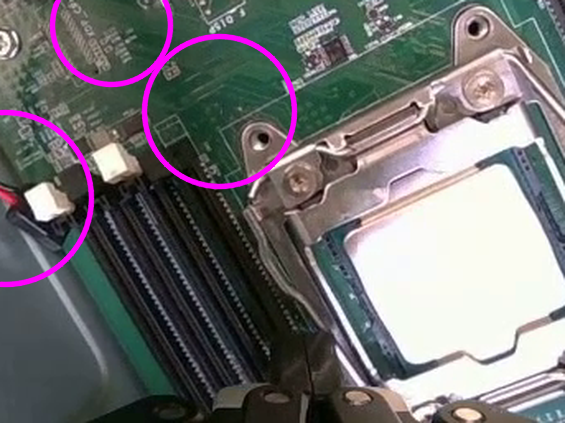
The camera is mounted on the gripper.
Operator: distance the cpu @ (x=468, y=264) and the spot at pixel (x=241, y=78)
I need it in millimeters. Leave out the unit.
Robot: 70
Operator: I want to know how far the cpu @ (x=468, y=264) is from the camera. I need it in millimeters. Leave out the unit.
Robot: 155
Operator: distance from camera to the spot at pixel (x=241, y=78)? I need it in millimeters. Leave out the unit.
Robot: 157
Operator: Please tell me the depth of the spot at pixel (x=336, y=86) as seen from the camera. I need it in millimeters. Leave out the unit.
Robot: 155
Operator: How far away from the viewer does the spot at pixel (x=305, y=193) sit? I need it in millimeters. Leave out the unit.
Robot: 157
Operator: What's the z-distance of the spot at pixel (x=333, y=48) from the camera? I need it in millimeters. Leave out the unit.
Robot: 152
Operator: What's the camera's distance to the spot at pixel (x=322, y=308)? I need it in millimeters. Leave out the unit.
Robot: 167
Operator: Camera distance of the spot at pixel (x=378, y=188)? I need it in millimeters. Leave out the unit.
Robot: 153
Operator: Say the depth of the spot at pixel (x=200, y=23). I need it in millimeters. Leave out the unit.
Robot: 155
